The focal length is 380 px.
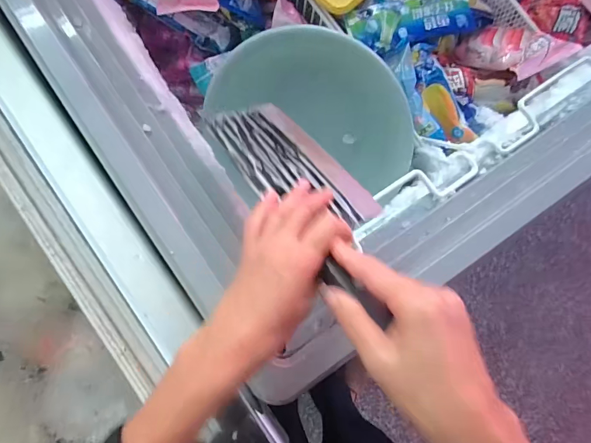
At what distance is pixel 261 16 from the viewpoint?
62.3 centimetres

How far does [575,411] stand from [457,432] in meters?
1.557

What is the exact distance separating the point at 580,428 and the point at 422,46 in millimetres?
1524

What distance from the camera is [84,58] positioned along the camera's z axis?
0.387 m

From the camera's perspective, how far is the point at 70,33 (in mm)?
389

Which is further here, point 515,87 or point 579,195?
point 579,195

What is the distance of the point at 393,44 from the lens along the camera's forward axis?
560 mm

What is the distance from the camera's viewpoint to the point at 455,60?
631 millimetres

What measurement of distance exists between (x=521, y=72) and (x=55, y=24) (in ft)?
1.945

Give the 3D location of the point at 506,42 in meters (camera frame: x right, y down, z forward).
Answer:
(0.322, -0.273, 0.589)

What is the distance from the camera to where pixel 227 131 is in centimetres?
39.0

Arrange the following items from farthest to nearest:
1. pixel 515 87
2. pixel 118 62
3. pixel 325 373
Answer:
pixel 515 87 > pixel 118 62 > pixel 325 373

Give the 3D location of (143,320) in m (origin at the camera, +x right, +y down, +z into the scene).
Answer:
(-0.152, 0.099, 0.376)

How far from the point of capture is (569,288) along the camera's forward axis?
1327 millimetres

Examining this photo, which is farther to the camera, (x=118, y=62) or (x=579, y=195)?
(x=579, y=195)

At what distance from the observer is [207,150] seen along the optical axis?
442mm

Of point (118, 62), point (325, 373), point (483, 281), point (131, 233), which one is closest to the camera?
point (325, 373)

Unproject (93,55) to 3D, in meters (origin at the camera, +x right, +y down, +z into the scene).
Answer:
(-0.211, -0.173, 0.396)

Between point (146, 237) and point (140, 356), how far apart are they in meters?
0.122

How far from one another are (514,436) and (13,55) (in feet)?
1.764

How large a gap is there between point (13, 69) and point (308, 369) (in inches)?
16.55

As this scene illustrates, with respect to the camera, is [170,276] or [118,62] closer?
[170,276]

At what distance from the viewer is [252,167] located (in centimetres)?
35.7
